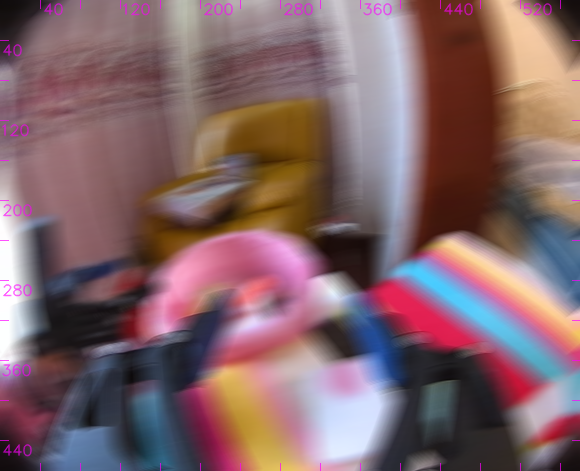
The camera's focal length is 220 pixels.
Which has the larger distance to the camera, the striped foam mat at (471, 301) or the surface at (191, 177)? the surface at (191, 177)
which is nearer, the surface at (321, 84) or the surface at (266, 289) the surface at (266, 289)
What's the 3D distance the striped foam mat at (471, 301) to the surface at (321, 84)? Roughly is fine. 152 centimetres
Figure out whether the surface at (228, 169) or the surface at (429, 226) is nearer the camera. the surface at (429, 226)
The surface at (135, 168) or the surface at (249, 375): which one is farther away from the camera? the surface at (135, 168)
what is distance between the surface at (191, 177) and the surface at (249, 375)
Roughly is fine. 133 centimetres
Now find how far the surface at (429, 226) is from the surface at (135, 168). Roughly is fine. 146 centimetres
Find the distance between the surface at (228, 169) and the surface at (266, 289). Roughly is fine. 103 centimetres
